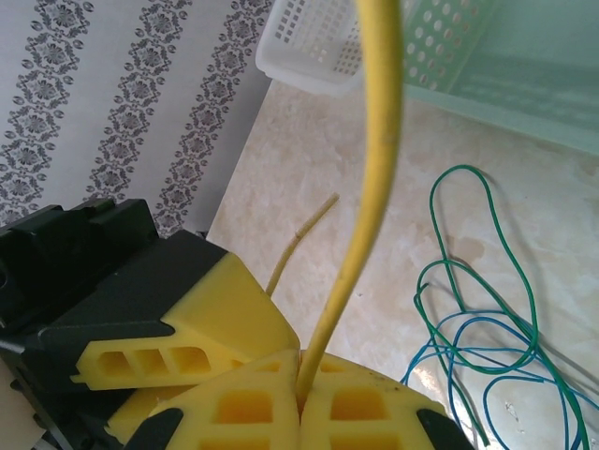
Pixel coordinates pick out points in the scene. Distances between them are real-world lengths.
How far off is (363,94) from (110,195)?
20.71 inches

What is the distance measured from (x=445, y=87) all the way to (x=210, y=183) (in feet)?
1.819

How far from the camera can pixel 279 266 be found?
21.09 inches

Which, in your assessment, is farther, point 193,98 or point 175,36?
point 193,98

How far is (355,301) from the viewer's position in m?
0.415

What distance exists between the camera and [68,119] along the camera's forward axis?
63.0 cm

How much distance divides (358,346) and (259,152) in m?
0.408

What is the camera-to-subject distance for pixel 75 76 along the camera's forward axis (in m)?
0.609

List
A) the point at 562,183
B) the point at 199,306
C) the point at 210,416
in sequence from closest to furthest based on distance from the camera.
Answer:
the point at 210,416, the point at 199,306, the point at 562,183

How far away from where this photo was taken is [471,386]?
296 millimetres

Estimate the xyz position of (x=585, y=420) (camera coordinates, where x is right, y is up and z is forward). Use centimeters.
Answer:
(18.5, -12.4, 23.6)

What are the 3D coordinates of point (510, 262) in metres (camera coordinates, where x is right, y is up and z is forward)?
(0.169, -0.027, 0.293)

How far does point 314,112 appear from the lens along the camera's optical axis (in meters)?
0.562

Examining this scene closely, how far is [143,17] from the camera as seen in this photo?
24.27 inches

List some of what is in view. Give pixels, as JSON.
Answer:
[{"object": "yellow cable", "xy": [376, 112]}]

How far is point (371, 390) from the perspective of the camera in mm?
71

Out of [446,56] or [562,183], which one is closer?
[562,183]

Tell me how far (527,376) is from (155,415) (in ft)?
0.953
